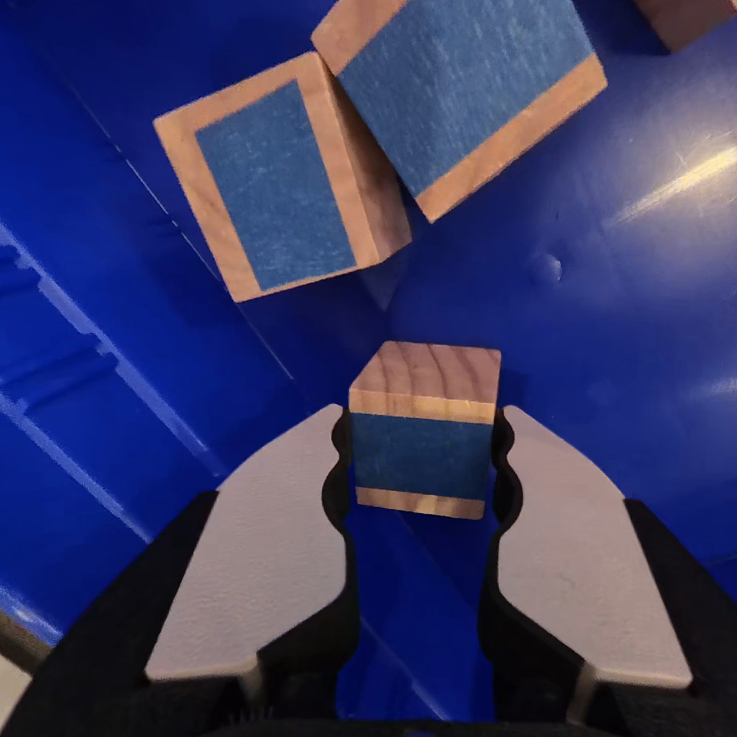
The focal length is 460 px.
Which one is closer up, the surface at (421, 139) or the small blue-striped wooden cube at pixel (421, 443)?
The surface at (421, 139)

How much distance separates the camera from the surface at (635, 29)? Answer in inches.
4.3 in

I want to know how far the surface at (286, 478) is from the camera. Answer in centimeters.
9.7 cm

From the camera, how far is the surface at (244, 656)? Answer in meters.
0.060 m

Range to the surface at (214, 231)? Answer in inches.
4.5 in

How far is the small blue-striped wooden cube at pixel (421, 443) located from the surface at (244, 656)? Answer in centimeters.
7.2 cm

